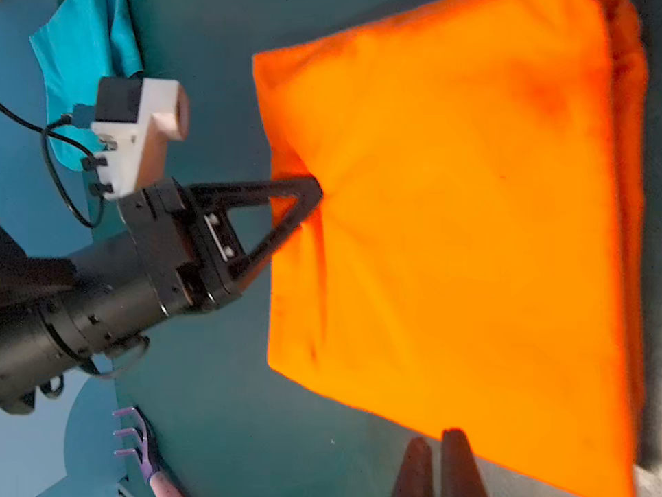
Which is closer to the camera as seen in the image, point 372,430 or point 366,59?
point 366,59

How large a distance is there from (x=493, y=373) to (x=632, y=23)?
15.5 centimetres

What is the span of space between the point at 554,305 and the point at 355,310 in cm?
12.7

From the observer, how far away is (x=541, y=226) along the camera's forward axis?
0.186 metres

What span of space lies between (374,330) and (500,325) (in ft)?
0.281

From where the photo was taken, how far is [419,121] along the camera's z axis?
224 millimetres

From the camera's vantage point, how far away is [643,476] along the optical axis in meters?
0.185

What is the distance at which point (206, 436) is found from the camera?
543 millimetres

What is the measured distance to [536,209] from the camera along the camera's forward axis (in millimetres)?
185

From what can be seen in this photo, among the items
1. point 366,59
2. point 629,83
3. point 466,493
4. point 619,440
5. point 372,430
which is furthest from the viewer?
point 372,430

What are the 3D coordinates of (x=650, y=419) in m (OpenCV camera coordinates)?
(0.135, 0.068, 0.178)

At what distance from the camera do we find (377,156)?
0.254 m

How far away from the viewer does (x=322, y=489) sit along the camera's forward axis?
38.5 centimetres

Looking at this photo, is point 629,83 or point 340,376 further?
point 340,376

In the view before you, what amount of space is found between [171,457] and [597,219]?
0.600 meters

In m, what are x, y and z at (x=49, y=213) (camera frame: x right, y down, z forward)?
(-0.382, -0.052, 0.743)

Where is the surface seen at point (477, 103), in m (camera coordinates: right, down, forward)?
(0.067, -0.062, 0.197)

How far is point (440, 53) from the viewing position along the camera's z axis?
209 millimetres

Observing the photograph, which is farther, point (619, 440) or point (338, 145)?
point (338, 145)

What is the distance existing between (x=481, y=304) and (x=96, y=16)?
500 millimetres

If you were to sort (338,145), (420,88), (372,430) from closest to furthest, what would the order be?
(420,88) < (338,145) < (372,430)

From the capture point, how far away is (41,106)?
2.383ft

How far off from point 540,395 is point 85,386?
0.753m
